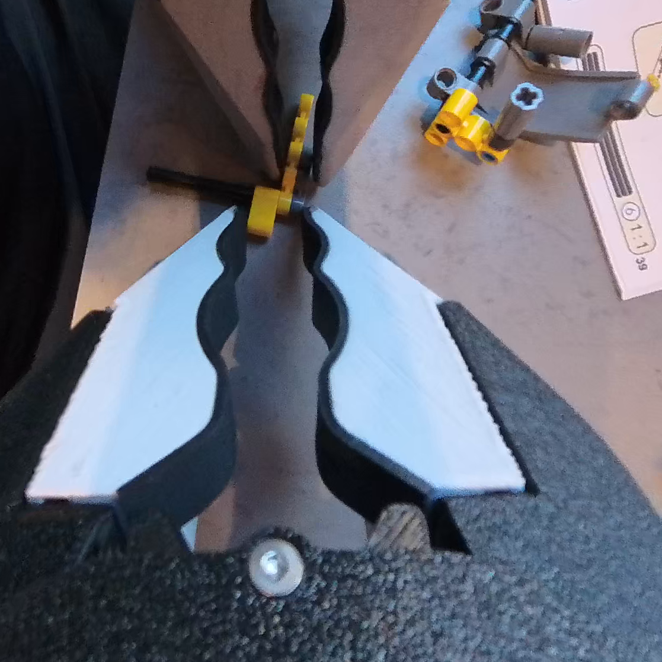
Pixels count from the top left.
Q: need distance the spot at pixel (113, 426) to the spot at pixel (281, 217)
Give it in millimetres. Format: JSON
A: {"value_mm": 96}
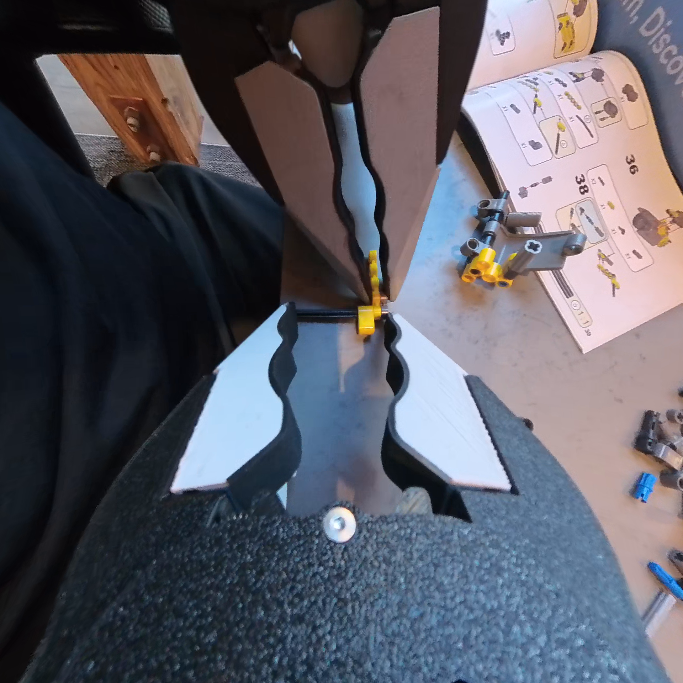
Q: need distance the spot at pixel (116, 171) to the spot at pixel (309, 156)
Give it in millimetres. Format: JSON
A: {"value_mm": 1121}
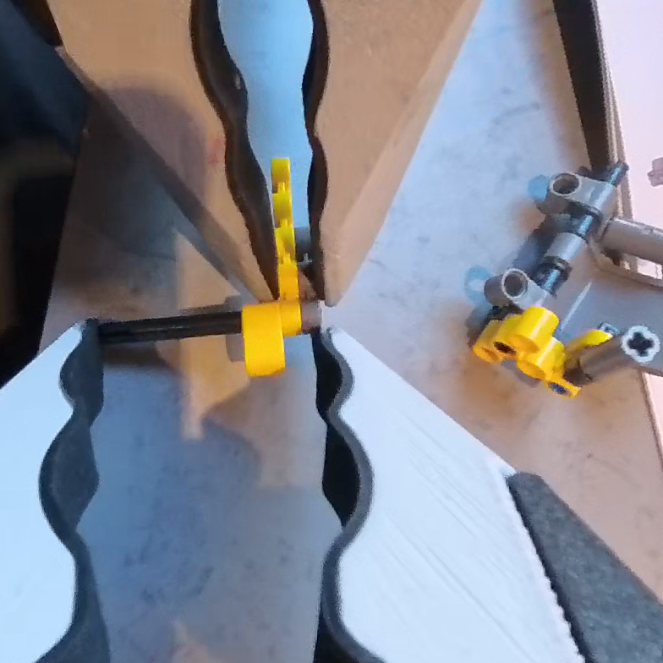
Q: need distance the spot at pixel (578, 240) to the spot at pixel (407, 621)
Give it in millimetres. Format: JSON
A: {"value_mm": 125}
